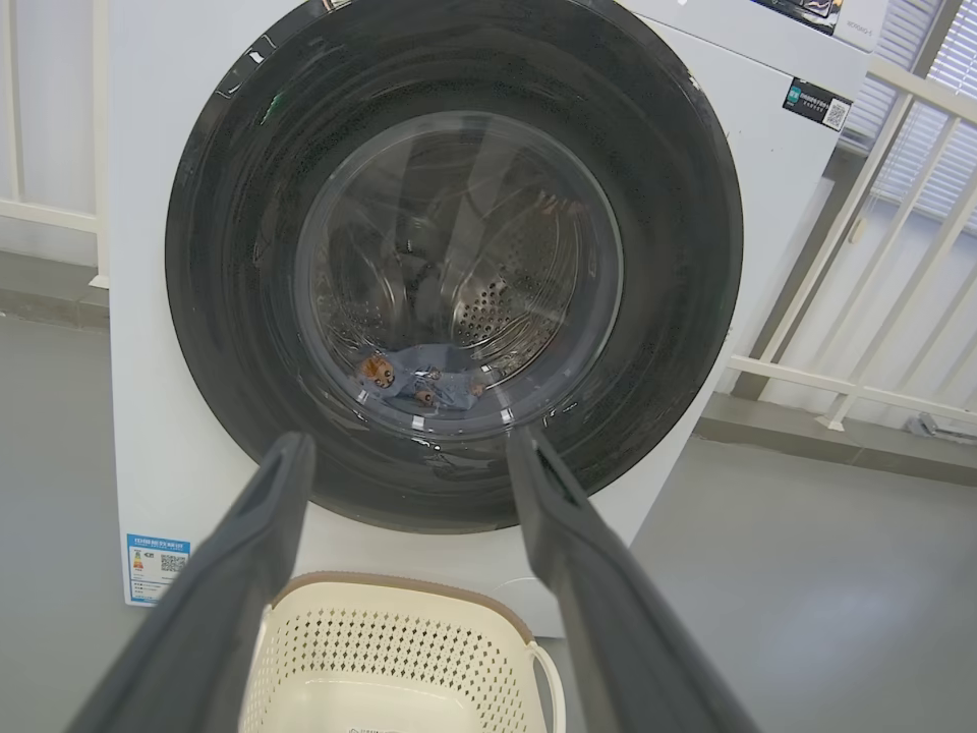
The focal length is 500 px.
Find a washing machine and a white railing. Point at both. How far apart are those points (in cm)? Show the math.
Washing machine: at (455, 196), depth: about 42.5 cm
White railing: at (858, 385), depth: about 118.9 cm
Gap in the image plane: about 106.5 cm
Depth gap = 118.9 - 42.5 = 76.4 cm
Distance = sqrt(gap in the image plane^2 + depth gap^2) = sqrt(106.5^2 + 76.4^2) = 131.1 cm
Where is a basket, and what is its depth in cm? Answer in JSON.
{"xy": [392, 655], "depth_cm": 54.9}
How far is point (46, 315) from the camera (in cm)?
104.4
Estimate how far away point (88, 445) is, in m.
0.789
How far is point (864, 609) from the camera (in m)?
0.833
